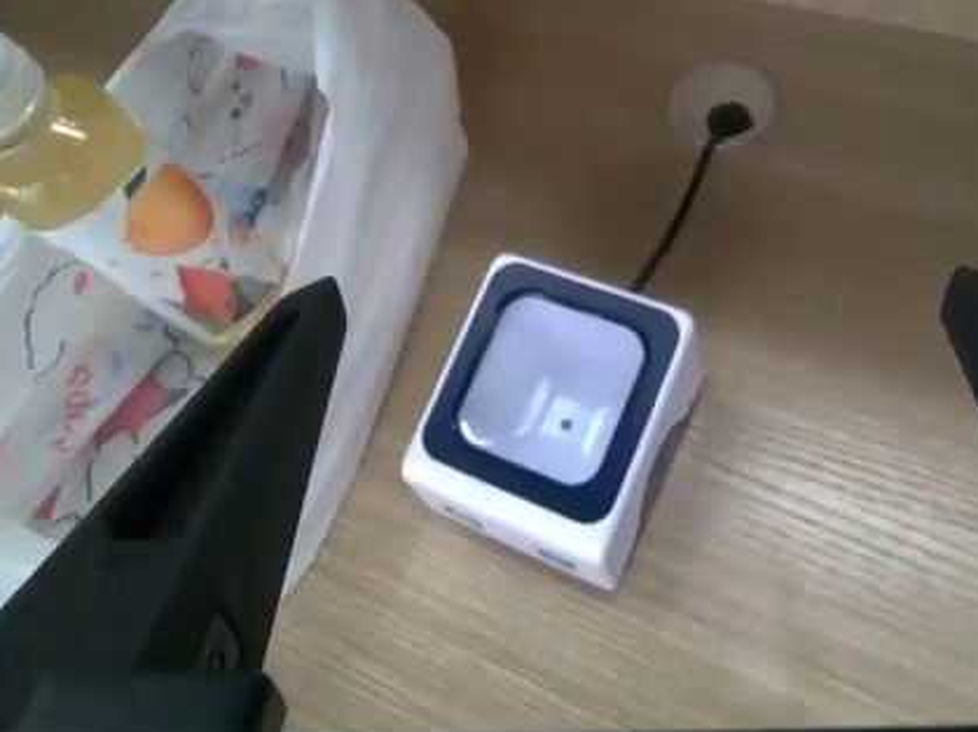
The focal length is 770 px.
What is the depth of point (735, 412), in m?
0.39
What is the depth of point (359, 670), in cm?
35.4
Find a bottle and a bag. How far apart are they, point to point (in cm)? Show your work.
Bottle: at (83, 181), depth: about 30.7 cm
Bag: at (5, 419), depth: about 34.7 cm
Gap in the image plane: about 11.8 cm
Depth gap = 34.7 - 30.7 = 4.0 cm
Distance = sqrt(gap in the image plane^2 + depth gap^2) = sqrt(11.8^2 + 4.0^2) = 12.5 cm
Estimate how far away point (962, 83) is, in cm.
45.9
